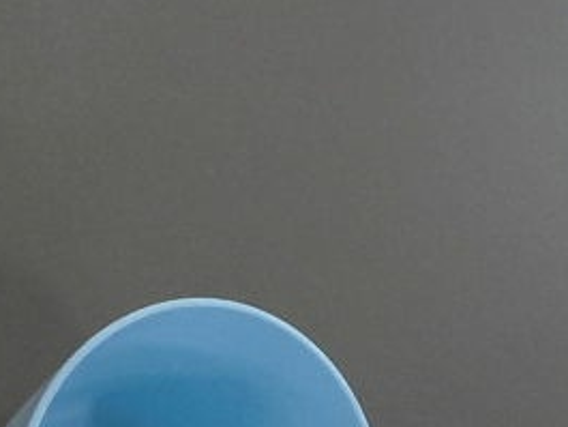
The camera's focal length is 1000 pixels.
The camera is separated from the spot at 539,52 by 39 centimeters.
The camera is separated from the spot at 78,406 by 26 centimeters.
The distance between the lens and the spot at 91,127 is 29 centimeters.
The real-world distance between the spot at 314,140 and the spot at 78,406 is approximately 12 centimeters.
Of the two, the spot at 412,65 and the spot at 161,196, the one nearest the camera is the spot at 161,196.
The range from the camera to the spot at 290,89 is 33 centimeters.
The spot at 314,140 has a depth from the camera of 33 centimeters.
